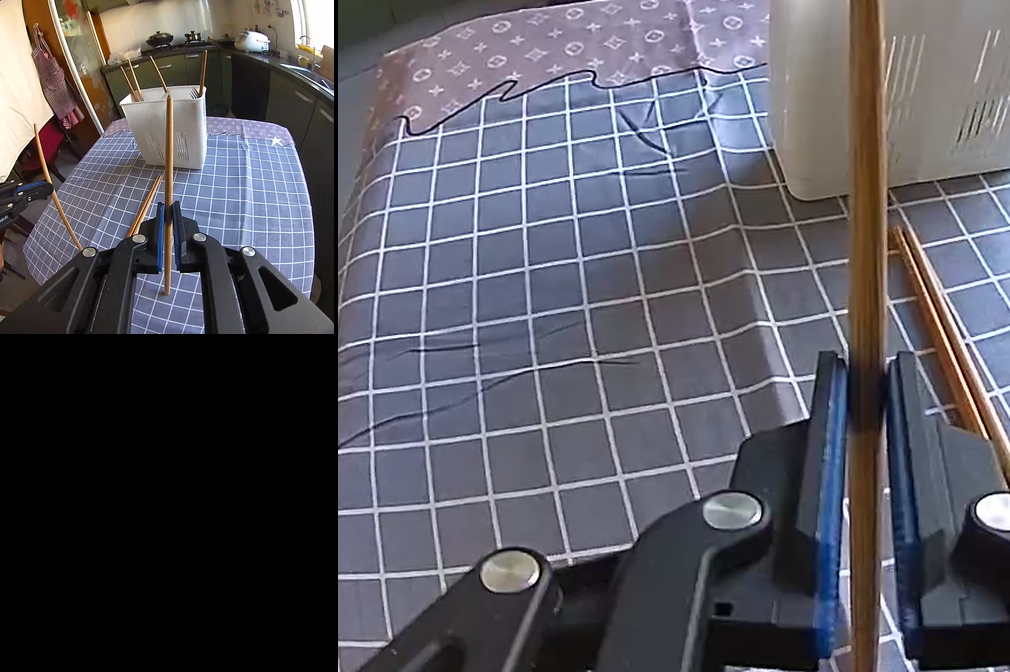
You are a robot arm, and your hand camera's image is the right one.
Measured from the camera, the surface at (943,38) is 25.4 cm away.
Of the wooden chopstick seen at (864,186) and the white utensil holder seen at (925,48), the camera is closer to the wooden chopstick.
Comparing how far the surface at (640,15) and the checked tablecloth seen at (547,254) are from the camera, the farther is the surface at (640,15).
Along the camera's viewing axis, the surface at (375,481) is 27.3 cm out.
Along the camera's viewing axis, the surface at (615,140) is 37.0 cm out.
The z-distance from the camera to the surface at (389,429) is 28.6 cm.
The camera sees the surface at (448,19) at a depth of 166.1 cm.
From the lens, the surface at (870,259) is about 11.4 cm away.
